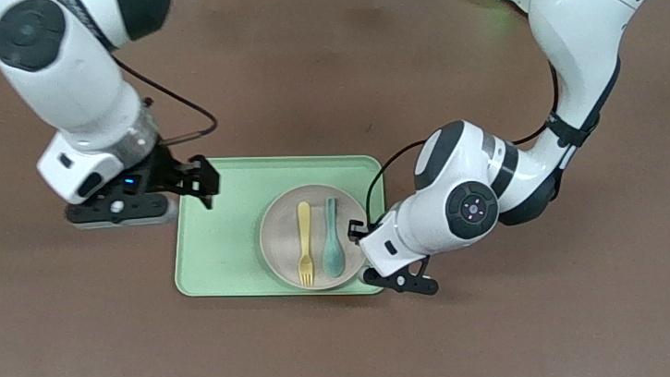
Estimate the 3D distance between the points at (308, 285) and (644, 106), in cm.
76.4
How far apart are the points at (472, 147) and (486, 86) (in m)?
0.511
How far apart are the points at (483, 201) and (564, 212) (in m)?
0.487
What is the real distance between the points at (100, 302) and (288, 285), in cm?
33.9
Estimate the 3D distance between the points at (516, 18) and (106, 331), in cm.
103.6
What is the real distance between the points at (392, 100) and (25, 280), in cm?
77.9
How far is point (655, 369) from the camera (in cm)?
103.1
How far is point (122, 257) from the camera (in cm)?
112.5
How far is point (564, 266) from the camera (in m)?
1.097
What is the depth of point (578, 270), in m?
1.095
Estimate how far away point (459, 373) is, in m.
1.034
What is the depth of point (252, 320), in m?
1.078
